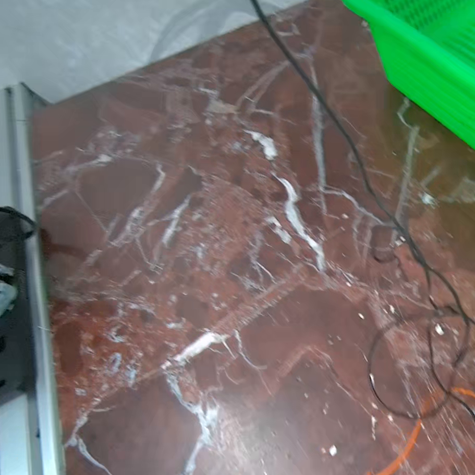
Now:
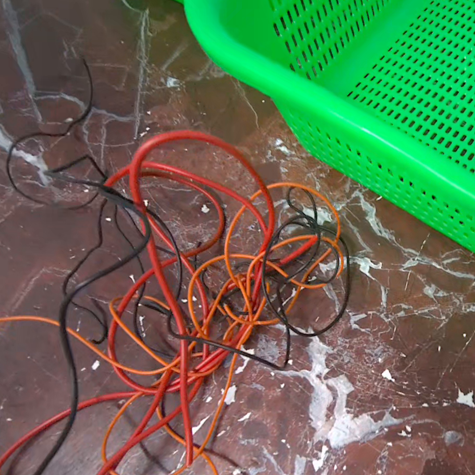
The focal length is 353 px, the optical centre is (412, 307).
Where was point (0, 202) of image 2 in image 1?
[287, 276]
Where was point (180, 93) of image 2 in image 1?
[433, 211]
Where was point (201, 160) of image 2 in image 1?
[441, 279]
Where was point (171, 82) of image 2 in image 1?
[427, 198]
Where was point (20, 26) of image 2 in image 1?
[322, 126]
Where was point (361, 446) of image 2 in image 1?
out of view
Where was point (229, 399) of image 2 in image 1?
out of view
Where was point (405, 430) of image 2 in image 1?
out of view
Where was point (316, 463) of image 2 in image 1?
out of view
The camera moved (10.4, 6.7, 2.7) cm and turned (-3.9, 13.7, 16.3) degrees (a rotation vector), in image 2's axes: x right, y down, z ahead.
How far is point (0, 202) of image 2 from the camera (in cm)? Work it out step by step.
Match in image 1: (287, 276)
Lens distortion: small, but non-square pixels can throw off triangulation
Depth by eye: about 24.6 cm
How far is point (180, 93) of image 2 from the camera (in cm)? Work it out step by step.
Match in image 1: (433, 211)
Lens distortion: small, but non-square pixels can throw off triangulation
Depth by eye: about 28.5 cm
